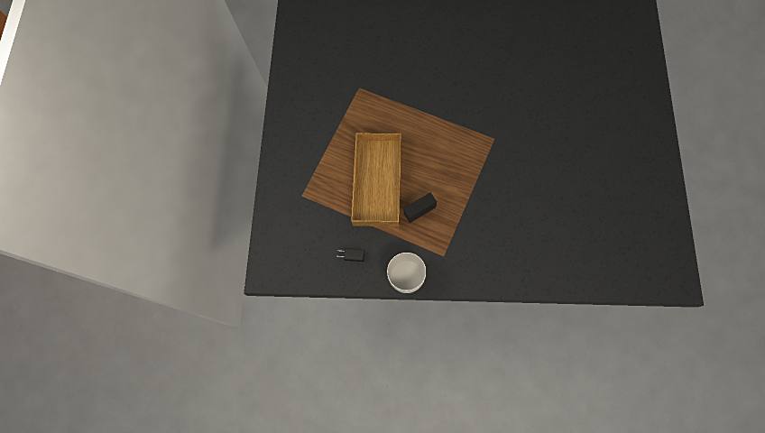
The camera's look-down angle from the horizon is 72°.
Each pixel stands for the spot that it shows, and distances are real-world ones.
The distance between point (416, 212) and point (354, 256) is 6.5 inches.
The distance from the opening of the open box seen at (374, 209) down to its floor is 1.3 inches.
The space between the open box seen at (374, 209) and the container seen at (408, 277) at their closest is 3.0 inches.
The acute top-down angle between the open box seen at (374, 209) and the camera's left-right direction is 88°.
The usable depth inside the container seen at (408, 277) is 2.1 inches.
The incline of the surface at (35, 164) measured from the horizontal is 90°.
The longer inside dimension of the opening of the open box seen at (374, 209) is 8.2 inches.
